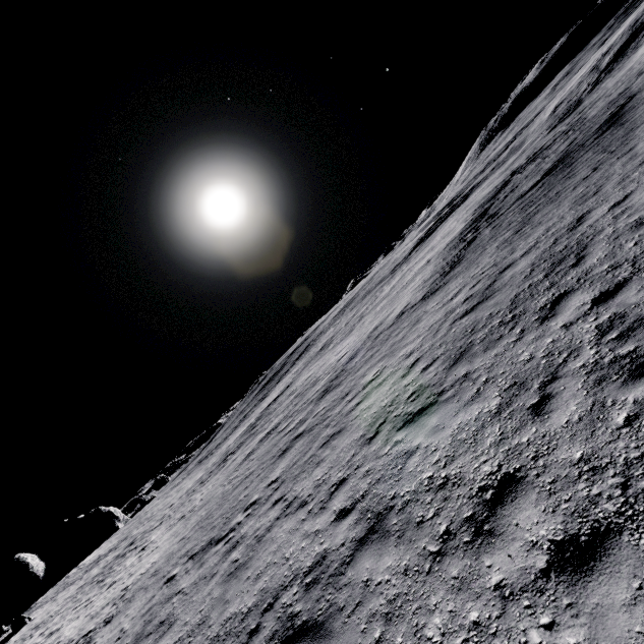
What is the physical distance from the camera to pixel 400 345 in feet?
40.6

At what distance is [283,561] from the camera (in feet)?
21.2

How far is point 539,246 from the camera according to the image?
917 centimetres

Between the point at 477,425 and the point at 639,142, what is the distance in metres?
11.0

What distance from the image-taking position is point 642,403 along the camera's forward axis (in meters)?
3.32

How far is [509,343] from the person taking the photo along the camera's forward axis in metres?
6.31

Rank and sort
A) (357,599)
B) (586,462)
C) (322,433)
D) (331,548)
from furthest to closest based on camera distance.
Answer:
(322,433) > (331,548) > (357,599) > (586,462)

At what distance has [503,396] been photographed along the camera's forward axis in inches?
203

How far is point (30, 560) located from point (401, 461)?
66656mm

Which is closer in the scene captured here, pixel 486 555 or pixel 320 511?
pixel 486 555

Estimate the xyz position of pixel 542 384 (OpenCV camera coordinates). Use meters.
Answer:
(3.18, 0.89, 4.68)

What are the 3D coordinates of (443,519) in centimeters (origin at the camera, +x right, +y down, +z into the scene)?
(154, 251, 414)

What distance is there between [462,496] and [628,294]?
3832 mm

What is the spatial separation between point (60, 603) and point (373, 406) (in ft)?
137

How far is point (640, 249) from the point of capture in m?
5.43

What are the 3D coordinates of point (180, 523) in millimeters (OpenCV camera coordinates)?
(-8624, 12303, 19947)

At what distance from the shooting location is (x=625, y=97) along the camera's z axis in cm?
1459

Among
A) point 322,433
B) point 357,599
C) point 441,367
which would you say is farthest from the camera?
point 322,433

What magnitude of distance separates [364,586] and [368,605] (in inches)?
11.6

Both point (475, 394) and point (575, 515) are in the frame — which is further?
point (475, 394)

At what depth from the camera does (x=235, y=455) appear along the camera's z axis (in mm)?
26547

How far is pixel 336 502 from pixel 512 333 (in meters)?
4.94

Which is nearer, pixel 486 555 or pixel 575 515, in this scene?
pixel 575 515
